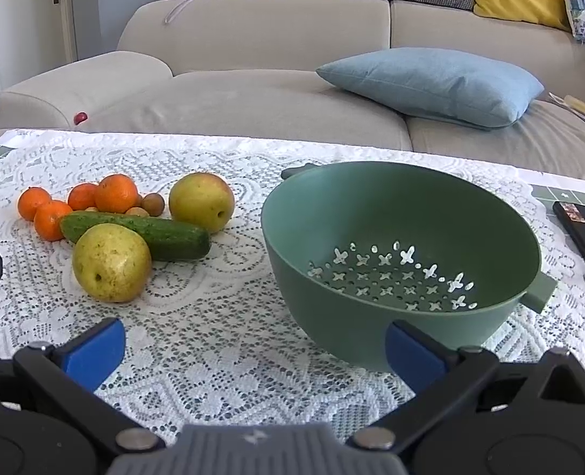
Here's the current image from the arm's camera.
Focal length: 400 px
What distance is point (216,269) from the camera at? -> 351 mm
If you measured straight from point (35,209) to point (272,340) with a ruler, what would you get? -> 320 mm
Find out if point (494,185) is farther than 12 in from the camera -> yes
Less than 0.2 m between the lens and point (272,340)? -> no
